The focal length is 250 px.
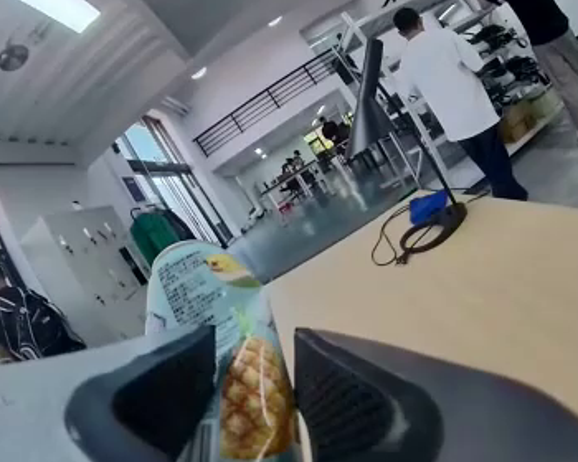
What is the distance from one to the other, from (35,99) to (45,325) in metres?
1.831

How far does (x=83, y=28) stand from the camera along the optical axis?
86.4cm

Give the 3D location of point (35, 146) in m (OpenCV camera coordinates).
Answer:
(-2.557, -0.829, 1.694)

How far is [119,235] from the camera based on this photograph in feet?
6.675

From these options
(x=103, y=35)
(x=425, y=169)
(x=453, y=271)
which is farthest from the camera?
(x=425, y=169)

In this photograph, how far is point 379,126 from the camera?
1.743ft

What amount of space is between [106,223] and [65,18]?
1.698m

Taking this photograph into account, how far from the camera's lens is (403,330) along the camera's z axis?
428 mm

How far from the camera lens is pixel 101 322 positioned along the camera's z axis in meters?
1.466

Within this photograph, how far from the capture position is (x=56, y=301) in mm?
1434

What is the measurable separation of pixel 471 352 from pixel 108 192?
3549mm

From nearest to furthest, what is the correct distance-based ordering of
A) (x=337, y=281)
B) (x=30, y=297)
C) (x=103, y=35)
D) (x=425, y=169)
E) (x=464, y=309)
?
1. (x=464, y=309)
2. (x=337, y=281)
3. (x=30, y=297)
4. (x=103, y=35)
5. (x=425, y=169)

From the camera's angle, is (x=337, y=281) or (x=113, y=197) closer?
(x=337, y=281)

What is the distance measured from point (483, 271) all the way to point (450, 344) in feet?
0.556

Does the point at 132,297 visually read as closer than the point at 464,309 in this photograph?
No

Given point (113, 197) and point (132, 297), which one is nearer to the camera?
point (132, 297)

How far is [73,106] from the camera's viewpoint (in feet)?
5.582

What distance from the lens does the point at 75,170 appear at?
2247 millimetres

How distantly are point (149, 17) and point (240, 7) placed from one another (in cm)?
108.6

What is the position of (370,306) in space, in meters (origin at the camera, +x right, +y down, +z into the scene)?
(0.186, 0.170, 0.554)

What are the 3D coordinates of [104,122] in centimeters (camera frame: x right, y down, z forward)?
(-200.6, -117.5, 214.4)

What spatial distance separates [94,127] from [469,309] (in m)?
3.290

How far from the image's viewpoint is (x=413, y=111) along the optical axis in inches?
69.74
